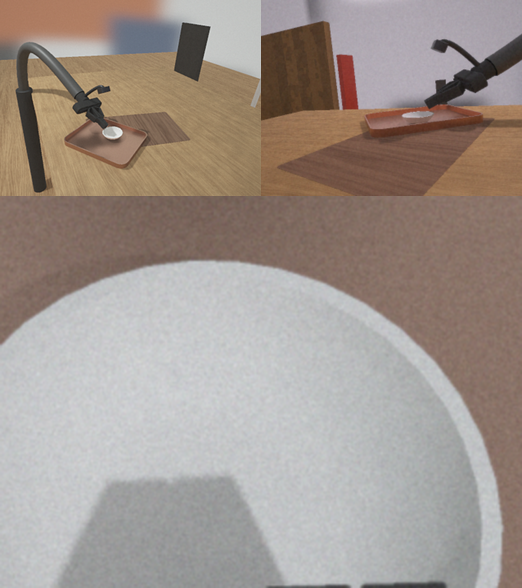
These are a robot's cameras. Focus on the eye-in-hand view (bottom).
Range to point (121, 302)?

18.2 centimetres

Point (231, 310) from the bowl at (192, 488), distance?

3.0 centimetres

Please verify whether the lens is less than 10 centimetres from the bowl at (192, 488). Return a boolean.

False

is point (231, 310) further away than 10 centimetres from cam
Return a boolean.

True

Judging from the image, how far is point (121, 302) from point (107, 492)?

3.1 centimetres

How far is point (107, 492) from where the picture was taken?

18.4 centimetres

